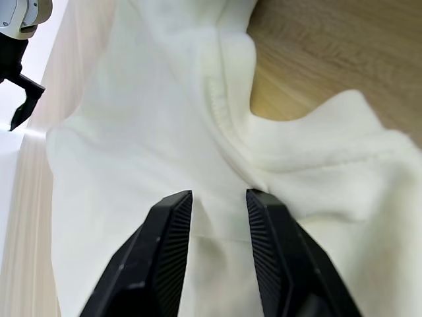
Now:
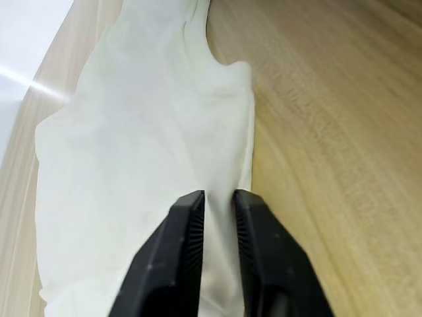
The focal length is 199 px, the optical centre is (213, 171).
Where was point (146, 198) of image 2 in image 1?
hidden
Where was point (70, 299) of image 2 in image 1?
out of view
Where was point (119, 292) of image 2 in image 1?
on the gripper
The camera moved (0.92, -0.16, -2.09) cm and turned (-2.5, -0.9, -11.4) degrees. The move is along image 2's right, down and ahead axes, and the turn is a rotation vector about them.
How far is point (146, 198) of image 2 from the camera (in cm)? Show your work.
Same point in image 1: hidden, so can't triangulate
Depth: about 14.5 cm
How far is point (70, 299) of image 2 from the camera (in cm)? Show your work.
Same point in image 1: out of view, so can't triangulate
Depth: about 16.4 cm
